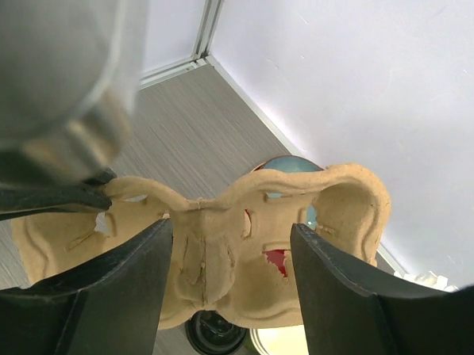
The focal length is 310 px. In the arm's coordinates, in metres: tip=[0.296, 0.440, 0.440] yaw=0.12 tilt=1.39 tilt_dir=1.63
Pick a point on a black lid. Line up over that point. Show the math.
Black lid: pixel (215, 338)
Where the gripper would land: (219, 239)
Gap right in the picture ≈ 0.073 m
Gap up in the picture ≈ -0.032 m
Picture right, in the arm's axes = (cos(yaw), sin(yaw)) = (cos(0.12), sin(0.12)) = (0.993, 0.120)
Picture up, in the arm's axes = (-sin(yaw), cos(yaw)) = (-0.120, 0.993)
Move = gap right × picture right + gap up × picture up = 0.073 × (0.993, 0.120) + (-0.032) × (-0.120, 0.993) = (0.076, -0.023) m
New position = tip + move = (0.296, 0.440) + (0.076, -0.023) = (0.372, 0.417) m
Distance to move = √(0.076² + (-0.023)²) = 0.079 m
Lined up already (within 0.02 m)? 0.079 ≥ 0.02, so no
